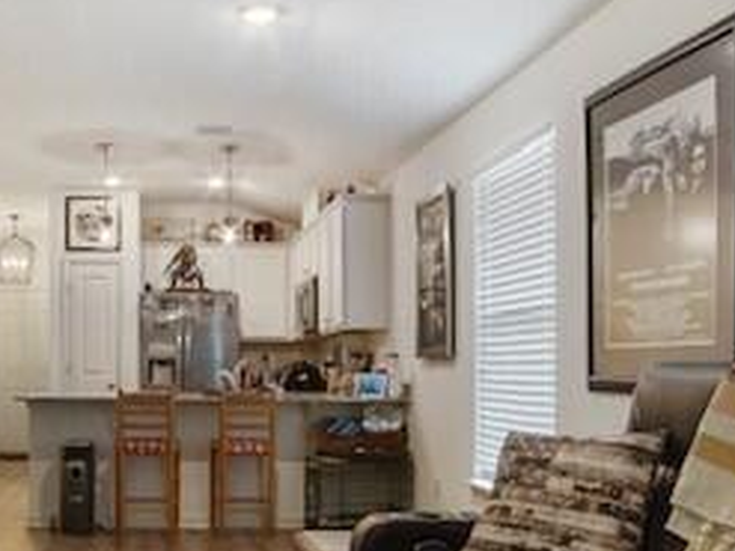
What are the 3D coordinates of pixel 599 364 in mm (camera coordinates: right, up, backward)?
(886, -372, -3757)

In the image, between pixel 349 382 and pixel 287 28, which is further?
pixel 349 382

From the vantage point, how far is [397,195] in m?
6.58

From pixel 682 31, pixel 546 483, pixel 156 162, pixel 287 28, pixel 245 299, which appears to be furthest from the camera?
pixel 245 299

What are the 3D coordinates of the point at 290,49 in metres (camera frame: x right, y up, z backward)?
(-0.41, 1.11, -4.43)

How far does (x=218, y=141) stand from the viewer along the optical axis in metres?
6.12

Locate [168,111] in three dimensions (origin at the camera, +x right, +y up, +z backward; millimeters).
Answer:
(-1246, 1017, -5349)

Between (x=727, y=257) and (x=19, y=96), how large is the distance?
3.69 metres

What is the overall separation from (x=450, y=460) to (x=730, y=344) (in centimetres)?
248

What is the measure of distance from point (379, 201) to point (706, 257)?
12.0 feet

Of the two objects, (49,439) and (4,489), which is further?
(4,489)

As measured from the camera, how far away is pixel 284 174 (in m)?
7.20

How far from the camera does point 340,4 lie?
12.9 ft

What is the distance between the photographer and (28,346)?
961 centimetres

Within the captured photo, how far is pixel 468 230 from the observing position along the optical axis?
5.21m

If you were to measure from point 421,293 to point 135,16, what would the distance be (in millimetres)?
2696

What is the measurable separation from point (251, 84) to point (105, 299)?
126 inches

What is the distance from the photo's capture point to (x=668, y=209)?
339cm

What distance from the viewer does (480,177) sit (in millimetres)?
5107

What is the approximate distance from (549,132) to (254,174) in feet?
11.0

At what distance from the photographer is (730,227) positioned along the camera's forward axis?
3.06m

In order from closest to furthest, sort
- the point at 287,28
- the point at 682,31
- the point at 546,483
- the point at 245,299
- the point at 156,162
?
the point at 546,483
the point at 682,31
the point at 287,28
the point at 156,162
the point at 245,299

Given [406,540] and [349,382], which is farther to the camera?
[349,382]
